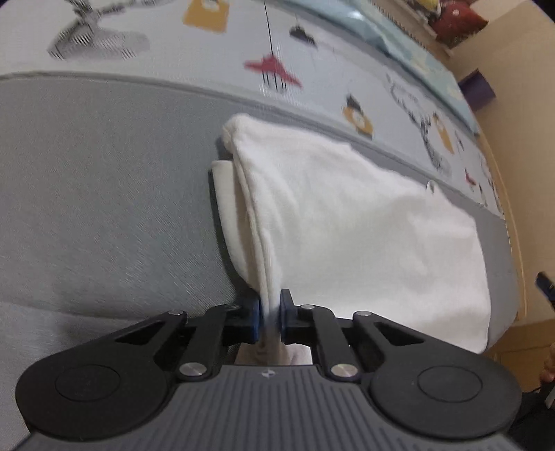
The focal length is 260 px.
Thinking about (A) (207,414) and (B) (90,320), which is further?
(B) (90,320)

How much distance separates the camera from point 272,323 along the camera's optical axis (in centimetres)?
13.8

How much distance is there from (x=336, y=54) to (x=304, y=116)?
0.784 ft

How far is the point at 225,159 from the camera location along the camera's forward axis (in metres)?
0.207

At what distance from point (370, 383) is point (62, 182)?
207 mm

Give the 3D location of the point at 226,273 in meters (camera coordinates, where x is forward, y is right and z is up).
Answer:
(0.181, -0.032, -0.029)

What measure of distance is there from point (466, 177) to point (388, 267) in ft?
1.885

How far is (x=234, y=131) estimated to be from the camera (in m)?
0.199

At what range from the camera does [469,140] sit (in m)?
0.743

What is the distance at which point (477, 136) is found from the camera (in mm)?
841

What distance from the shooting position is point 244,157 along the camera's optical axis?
0.183 m

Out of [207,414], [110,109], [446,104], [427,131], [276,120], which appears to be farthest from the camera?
[446,104]

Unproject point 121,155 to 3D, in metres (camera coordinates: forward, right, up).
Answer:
(0.166, -0.112, 0.058)

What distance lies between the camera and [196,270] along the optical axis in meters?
0.172

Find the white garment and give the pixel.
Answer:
(364, 226)

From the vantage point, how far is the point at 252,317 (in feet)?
0.337

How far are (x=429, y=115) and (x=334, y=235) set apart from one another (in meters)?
0.590

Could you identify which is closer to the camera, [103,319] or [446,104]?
[103,319]
